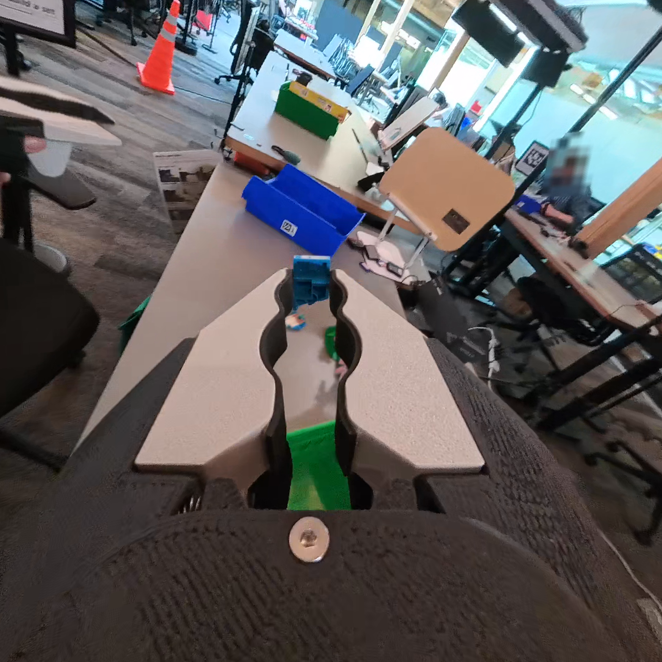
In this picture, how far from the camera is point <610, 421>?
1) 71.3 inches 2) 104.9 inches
2)
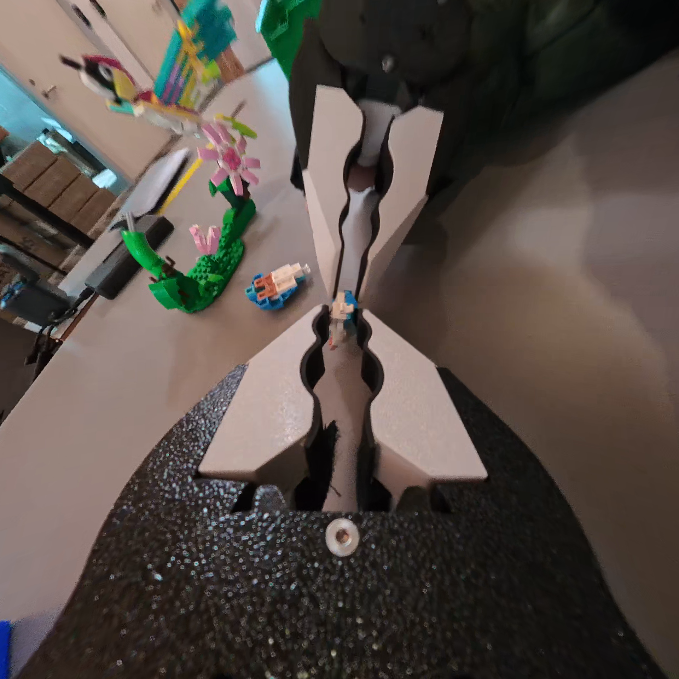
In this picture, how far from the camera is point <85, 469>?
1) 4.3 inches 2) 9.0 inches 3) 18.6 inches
2)
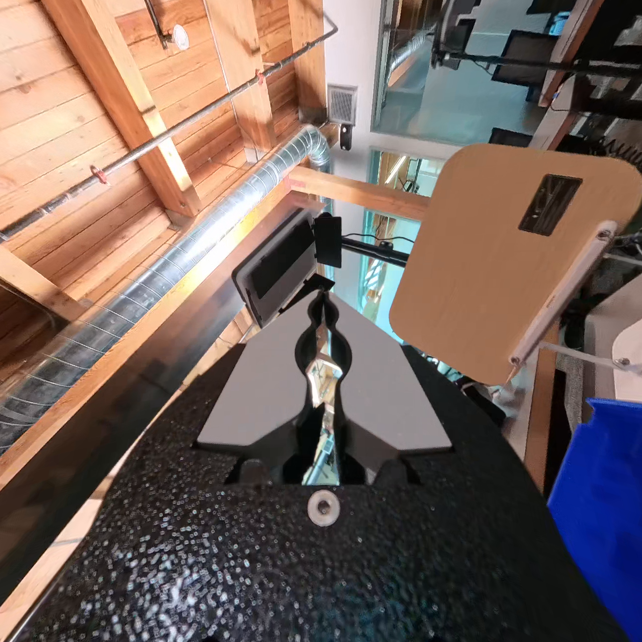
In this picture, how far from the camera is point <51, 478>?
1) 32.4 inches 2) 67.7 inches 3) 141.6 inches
2)
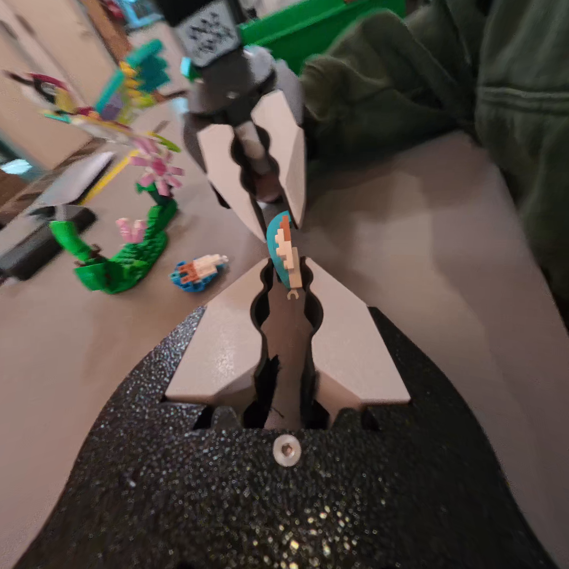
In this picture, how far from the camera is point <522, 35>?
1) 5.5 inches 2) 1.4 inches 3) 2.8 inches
1)
